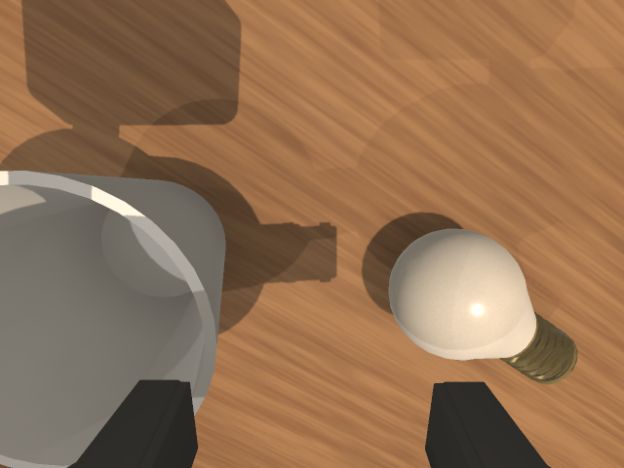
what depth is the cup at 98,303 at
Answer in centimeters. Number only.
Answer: 15.5
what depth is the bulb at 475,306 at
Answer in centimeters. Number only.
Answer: 13.0
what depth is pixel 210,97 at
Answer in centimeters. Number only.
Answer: 15.8
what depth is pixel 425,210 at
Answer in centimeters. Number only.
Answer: 17.5
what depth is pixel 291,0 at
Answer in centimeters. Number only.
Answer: 15.0
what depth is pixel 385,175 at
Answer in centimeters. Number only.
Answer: 17.0
